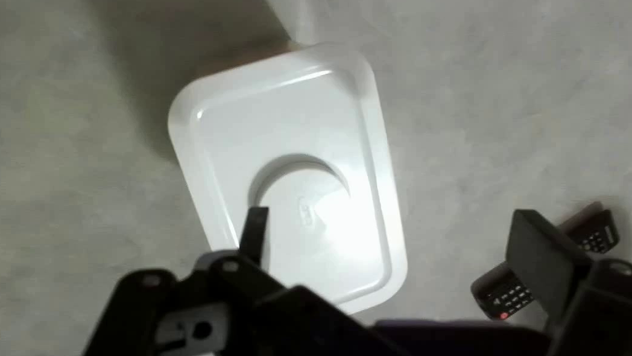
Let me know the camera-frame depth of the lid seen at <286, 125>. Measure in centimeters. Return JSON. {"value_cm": 22.0}
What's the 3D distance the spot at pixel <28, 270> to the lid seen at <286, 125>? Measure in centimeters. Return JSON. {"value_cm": 31.0}
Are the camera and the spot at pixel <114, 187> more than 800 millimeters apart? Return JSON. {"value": false}
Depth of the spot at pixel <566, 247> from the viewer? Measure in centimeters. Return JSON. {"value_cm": 12.9}
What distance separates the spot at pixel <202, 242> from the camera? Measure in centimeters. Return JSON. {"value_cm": 41.4}
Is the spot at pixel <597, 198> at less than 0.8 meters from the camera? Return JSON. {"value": true}
